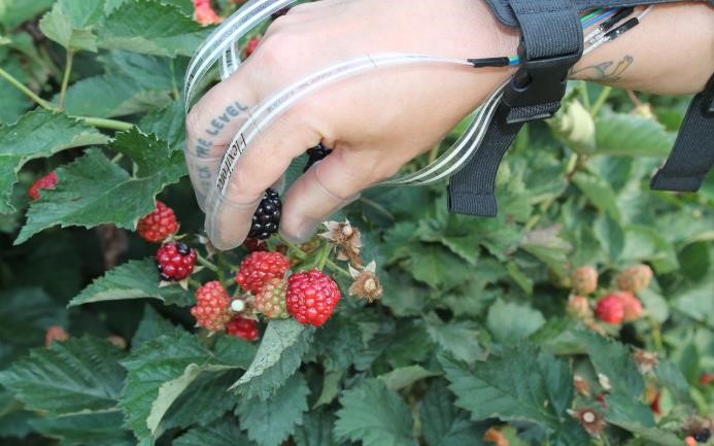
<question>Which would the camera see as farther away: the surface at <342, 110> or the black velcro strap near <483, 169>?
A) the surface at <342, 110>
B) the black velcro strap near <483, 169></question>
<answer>B</answer>
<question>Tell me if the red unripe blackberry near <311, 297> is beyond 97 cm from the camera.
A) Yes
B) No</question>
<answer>B</answer>
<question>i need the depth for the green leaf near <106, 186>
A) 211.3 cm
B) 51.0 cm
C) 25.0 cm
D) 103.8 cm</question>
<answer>B</answer>
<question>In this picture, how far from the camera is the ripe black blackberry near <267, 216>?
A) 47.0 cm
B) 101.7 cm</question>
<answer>A</answer>
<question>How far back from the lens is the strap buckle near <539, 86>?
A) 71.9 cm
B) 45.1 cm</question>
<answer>B</answer>
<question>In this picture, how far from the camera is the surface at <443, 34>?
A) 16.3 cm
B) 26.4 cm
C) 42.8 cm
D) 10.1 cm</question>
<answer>C</answer>
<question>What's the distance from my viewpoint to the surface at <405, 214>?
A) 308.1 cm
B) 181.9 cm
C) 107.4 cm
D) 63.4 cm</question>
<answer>D</answer>
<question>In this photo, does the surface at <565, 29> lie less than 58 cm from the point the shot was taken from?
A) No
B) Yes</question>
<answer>B</answer>
